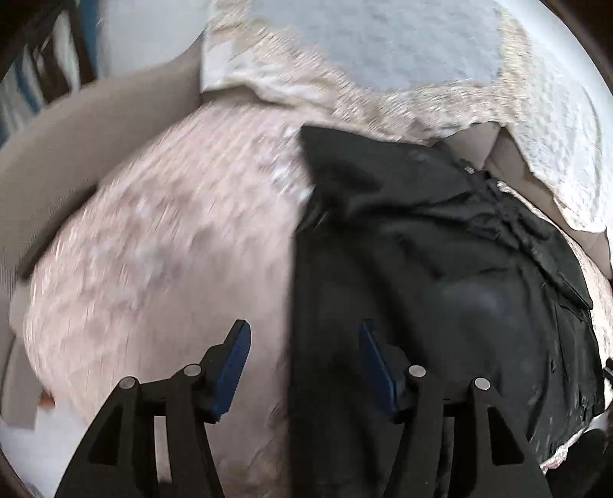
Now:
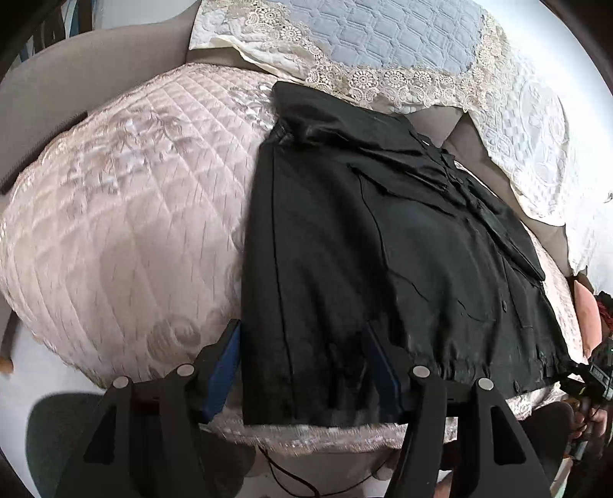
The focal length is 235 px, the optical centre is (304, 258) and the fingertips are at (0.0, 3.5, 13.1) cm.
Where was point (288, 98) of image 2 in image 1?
[318, 150]
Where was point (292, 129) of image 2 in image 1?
[331, 204]
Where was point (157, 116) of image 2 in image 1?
[172, 194]
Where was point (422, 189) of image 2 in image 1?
[476, 244]
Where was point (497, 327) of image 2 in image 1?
[543, 398]
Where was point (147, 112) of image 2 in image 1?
[160, 187]
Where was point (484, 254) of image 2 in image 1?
[537, 306]
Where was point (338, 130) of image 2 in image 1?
[385, 198]
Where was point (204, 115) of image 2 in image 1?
[225, 188]
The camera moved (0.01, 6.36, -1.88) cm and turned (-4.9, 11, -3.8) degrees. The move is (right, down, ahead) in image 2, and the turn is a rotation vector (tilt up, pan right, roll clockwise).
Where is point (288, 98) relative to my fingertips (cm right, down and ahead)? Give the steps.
In image 1: (318, 150)
Lens distortion: too large to triangulate
Depth ≈ 24.9 cm
Right of the camera ≈ -2.0 cm
Down from the camera ≈ -20.5 cm
From the fingertips = (right, down, depth) − fingertips = (-2.0, -20.5, 24.9) − (0.0, 3.5, 13.1) = (-2.0, -24.0, 11.8) cm
Between the fingers? no
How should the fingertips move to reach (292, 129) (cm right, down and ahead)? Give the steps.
In image 1: (331, 204)
Lens distortion: too large to triangulate
Depth ≈ 20.7 cm
Right of the camera ≈ -1.1 cm
Down from the camera ≈ -12.7 cm
From the fingertips = (right, down, depth) − fingertips = (-1.1, -12.7, 20.7) − (0.0, 3.5, 13.1) = (-1.1, -16.2, 7.6) cm
Between the fingers? no
